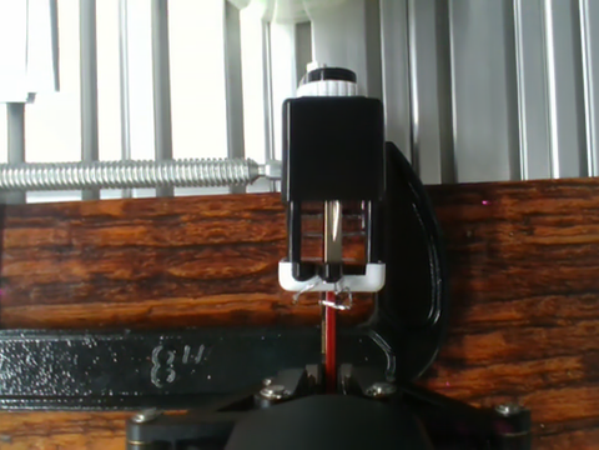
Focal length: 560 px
dist the surface at (481, 179) to the surface at (560, 75): 7.7 centimetres.
straight-line distance the surface at (516, 88) to the surface at (534, 288): 11.5 centimetres.
the surface at (252, 69) ↔ the surface at (140, 390) distance: 18.5 centimetres.
the surface at (534, 288) z distance from camera: 31.1 centimetres.
viewer distance to the surface at (75, 58): 32.5 centimetres.
camera range to the surface at (481, 179): 31.6 centimetres.
